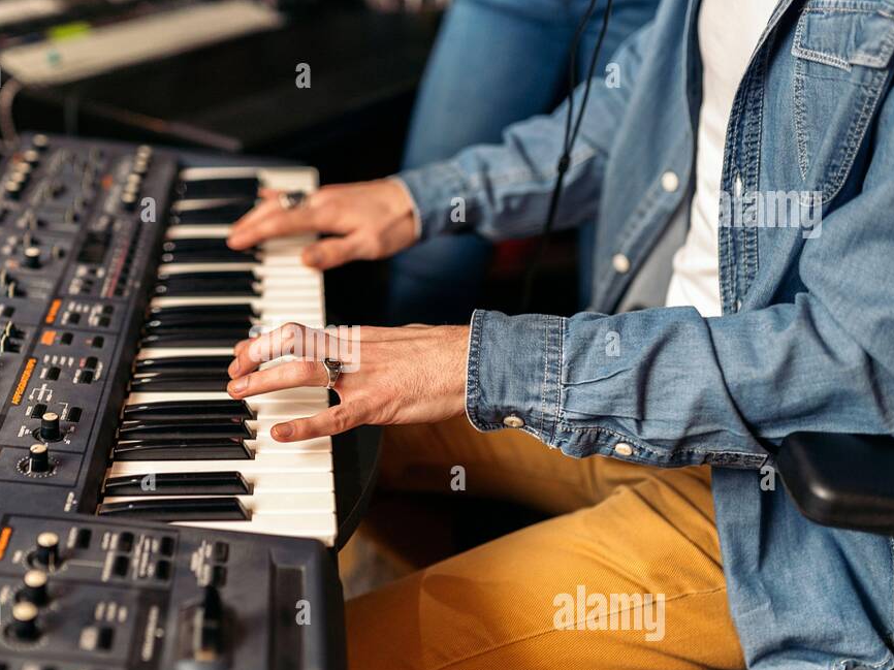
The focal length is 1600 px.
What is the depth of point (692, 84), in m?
1.260
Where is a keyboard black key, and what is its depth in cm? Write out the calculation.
Pixel: (179, 508)
Endpoints: (99, 510), (243, 508)
Size in pixels = sqrt((243 - 99)^2 + (510 - 508)^2) = 144 px
Physical size: about 9.2 cm
Distance from the camera = focal length * physical size / size in pixels = 1600 * 9.2 / 144 = 102.2 cm
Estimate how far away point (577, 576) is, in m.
1.140
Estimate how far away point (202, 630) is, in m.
0.895
